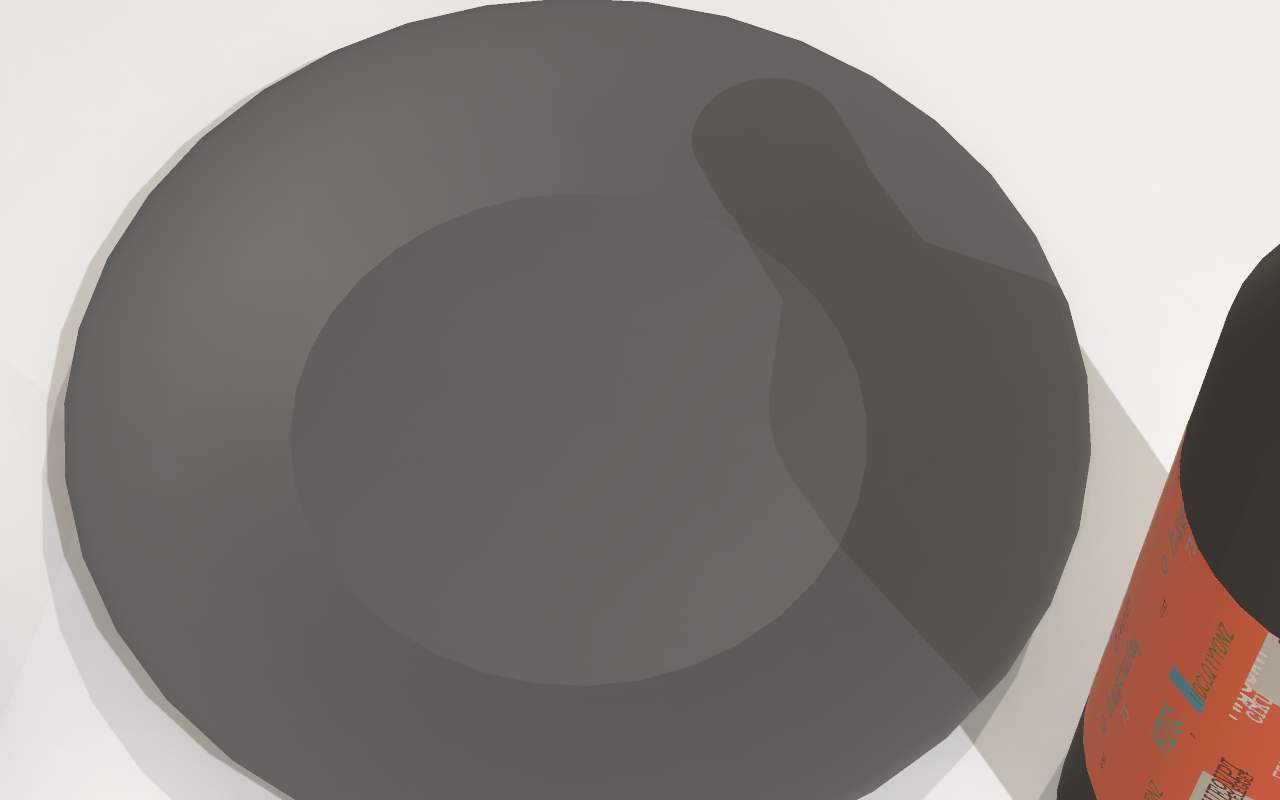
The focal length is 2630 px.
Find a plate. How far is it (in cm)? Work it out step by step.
Location: (577, 419)
Edges: (65, 400), (1088, 400)
Apparent size = 1088 - 65 = 1023 px
Actual size ≈ 24.6 cm
Distance = focal length × actual size / apparent size = 2630 × 24.6 / 1023 = 63.2 cm
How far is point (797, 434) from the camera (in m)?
0.65
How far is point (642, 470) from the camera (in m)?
0.64
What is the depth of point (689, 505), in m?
0.64
